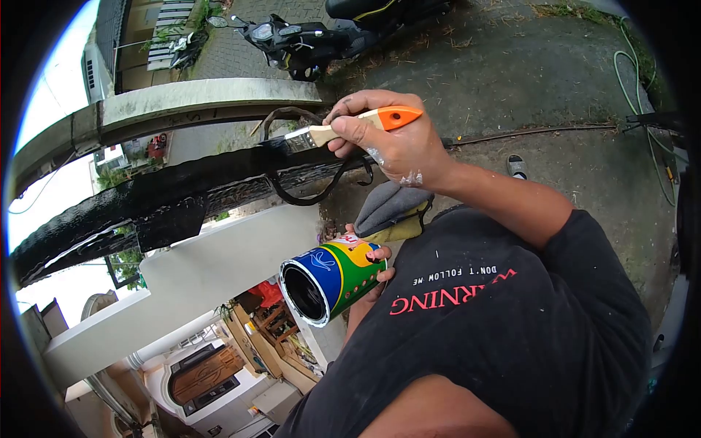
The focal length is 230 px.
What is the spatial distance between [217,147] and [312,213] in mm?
3652

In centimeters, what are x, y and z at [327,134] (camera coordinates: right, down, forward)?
(-2.3, -8.6, 20.5)

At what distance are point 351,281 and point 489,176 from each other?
20.3 cm

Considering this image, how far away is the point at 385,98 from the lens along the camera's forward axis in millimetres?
167

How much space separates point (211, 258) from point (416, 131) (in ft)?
4.75

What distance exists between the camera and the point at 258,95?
4.023 feet

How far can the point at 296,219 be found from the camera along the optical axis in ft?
5.40

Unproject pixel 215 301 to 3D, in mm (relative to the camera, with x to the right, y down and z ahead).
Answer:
(-946, 540, 1287)

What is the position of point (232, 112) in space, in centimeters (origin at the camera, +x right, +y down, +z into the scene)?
(-78.8, -73.5, 120.1)

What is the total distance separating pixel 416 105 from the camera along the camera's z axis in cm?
16.8

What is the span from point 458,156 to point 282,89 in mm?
1302

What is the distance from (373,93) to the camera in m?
0.17

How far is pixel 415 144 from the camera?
17.1cm

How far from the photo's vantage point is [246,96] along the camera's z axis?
1.17 meters

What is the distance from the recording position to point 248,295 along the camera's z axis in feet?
6.98

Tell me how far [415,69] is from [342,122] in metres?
1.61

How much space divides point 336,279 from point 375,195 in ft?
0.54

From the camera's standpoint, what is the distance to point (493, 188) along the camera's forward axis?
0.20 m
